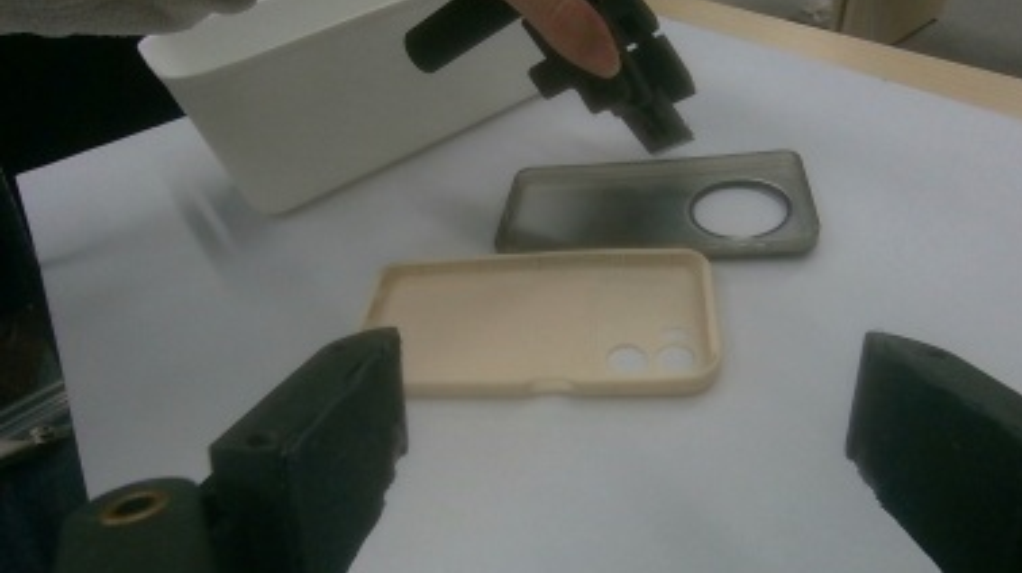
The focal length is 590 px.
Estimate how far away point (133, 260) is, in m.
0.35
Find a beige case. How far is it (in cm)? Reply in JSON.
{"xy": [542, 320], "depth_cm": 27.7}
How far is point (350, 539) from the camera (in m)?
0.08
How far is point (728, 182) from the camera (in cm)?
33.3
